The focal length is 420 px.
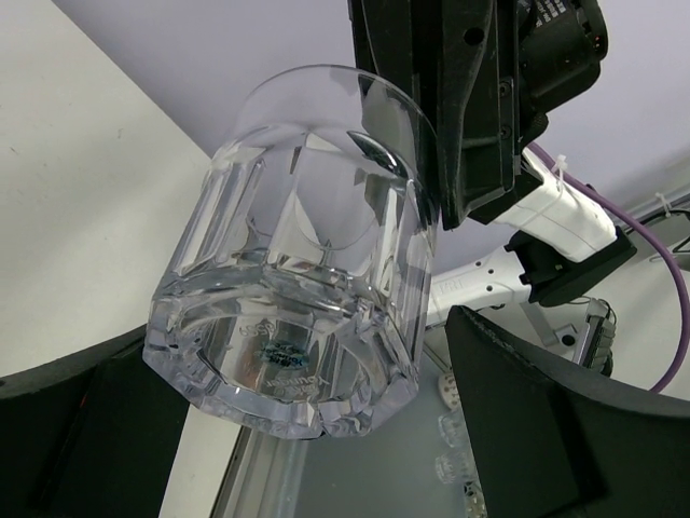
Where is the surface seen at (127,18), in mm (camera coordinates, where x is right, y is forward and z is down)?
(-335, 648, -377)

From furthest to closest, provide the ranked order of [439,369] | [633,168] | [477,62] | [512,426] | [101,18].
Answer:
[439,369] > [633,168] > [101,18] > [477,62] > [512,426]

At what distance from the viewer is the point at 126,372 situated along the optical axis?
9.5cm

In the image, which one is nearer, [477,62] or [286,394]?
[286,394]

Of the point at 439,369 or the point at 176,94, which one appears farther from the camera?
the point at 439,369

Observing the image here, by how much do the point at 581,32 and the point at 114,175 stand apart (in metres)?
0.516

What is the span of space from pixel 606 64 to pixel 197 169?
649 mm

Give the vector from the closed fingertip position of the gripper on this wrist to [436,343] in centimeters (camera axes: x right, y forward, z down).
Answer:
(21.8, 81.8, 17.0)

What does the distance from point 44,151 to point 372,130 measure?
1.627 feet

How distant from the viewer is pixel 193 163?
0.668 meters

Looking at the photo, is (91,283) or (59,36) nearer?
(91,283)

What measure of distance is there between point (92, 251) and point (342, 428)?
0.440 m

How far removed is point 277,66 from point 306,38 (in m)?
0.064

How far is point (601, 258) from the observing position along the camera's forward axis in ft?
1.485

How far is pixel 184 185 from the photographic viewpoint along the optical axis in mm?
626

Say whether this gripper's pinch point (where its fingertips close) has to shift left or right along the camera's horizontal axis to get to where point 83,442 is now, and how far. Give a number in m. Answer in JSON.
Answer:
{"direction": "left", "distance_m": 0.044}

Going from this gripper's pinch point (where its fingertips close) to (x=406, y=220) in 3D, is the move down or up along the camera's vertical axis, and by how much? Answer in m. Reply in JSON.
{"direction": "up", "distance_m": 0.029}

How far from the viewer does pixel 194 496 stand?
406 mm

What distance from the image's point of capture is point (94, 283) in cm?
43.6

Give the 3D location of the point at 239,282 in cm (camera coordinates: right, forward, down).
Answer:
(-2.0, 8.3, 0.4)

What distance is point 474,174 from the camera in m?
0.183

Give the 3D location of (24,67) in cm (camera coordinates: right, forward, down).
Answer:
(-38.5, 50.4, -23.4)

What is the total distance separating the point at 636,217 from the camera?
0.710 metres

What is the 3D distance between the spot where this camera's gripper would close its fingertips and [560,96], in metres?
0.224

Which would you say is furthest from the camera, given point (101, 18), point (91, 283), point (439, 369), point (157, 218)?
point (439, 369)

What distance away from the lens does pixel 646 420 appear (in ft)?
0.172

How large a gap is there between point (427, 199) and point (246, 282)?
7.0cm
